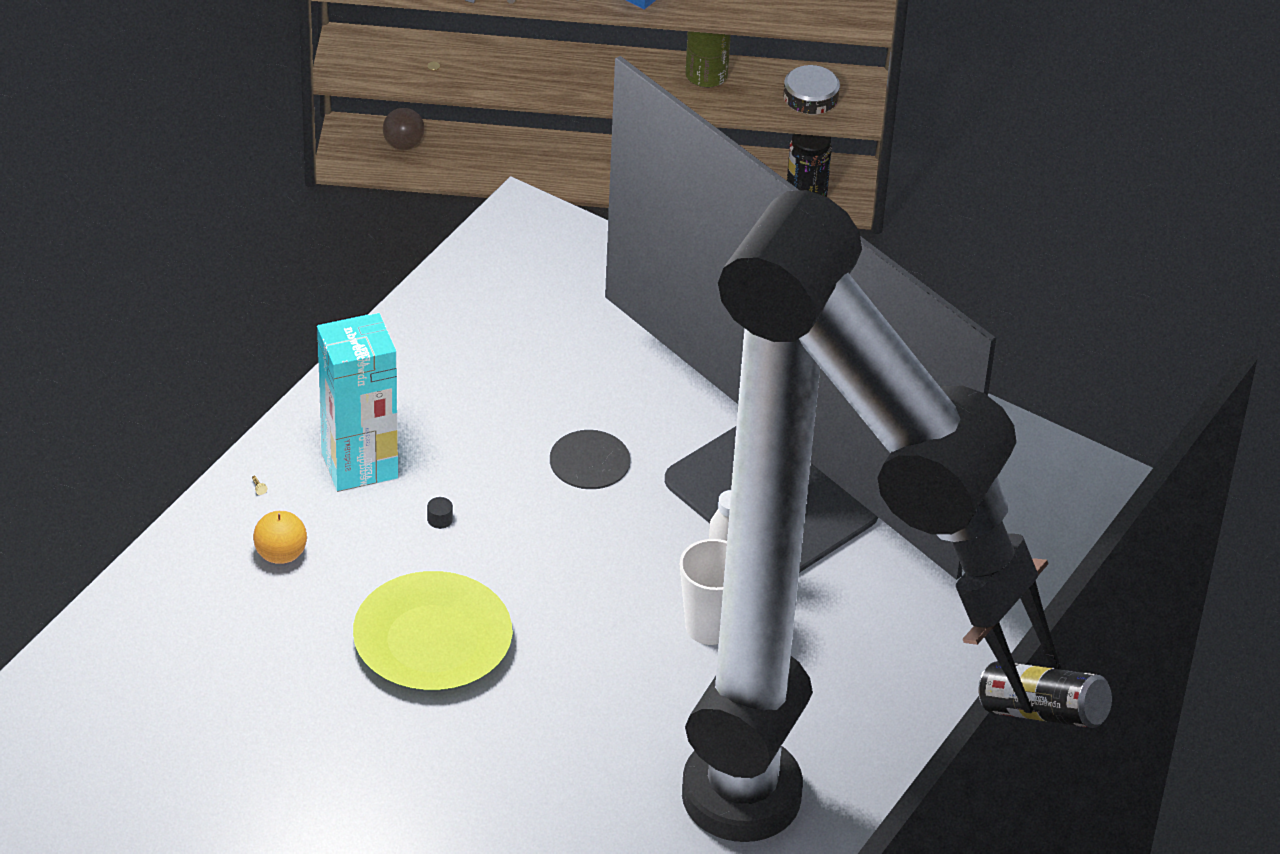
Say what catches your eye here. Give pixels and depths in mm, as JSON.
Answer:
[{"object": "cap", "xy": [439, 512], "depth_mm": 4286}, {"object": "box", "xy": [358, 401], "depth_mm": 4242}]

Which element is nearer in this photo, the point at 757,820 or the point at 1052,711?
the point at 1052,711

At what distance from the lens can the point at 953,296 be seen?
5666mm

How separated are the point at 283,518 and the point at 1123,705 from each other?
1.016 meters

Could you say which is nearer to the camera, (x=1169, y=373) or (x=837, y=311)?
(x=837, y=311)

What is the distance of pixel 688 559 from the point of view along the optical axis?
4155 millimetres

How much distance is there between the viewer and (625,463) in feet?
14.373

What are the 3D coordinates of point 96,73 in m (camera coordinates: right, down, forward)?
(-0.878, -0.571, 5.965)

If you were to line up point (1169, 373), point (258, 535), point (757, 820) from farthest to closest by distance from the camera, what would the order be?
1. point (1169, 373)
2. point (258, 535)
3. point (757, 820)

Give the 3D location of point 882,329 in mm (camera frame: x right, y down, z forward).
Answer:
(229, -92, 3487)

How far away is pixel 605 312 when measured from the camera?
4.571 meters

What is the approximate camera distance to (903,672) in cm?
416.9

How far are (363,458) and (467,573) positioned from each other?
190 mm

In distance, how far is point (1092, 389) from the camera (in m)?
5.533

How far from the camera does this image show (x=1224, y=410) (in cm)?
419.5

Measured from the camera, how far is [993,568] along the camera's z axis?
3.592 m

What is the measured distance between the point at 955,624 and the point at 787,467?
2.203 feet

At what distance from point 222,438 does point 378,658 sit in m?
1.316
